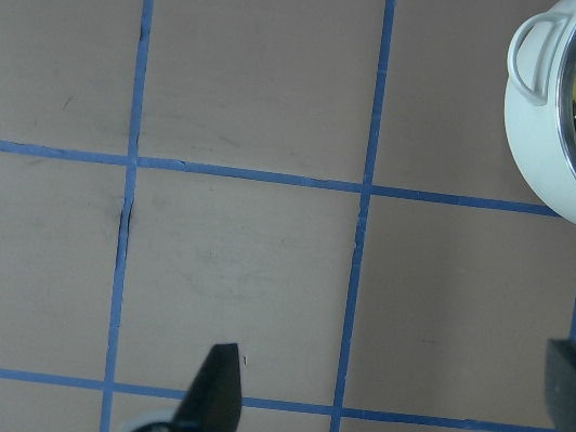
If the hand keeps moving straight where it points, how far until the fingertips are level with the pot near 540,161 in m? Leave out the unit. 0.283
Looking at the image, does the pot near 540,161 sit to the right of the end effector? yes
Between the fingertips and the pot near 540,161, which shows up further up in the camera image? the pot near 540,161
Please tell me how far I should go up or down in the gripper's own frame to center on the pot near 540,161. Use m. up 0.038
